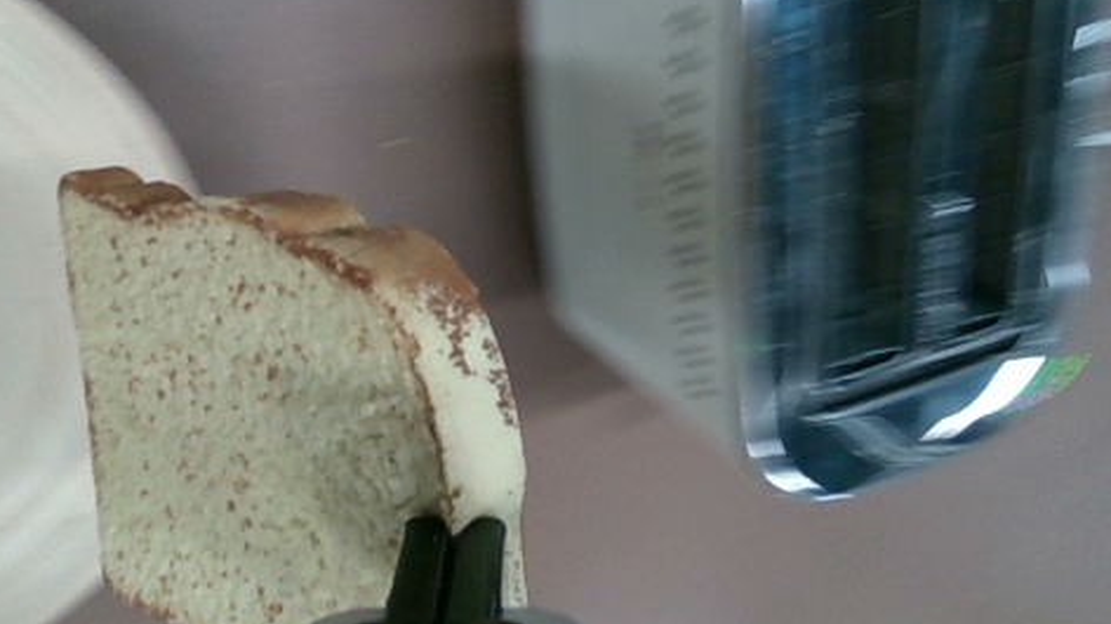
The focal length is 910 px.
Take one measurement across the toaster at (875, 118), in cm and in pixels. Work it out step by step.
Actual size ≈ 21.7 cm
Opposite edges: (528, 89), (1081, 136)
Apparent size = √((1081 - 528)² + (136 - 89)²) = 555 px
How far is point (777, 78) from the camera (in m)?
0.269
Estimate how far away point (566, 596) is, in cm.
52.8
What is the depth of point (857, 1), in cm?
27.4
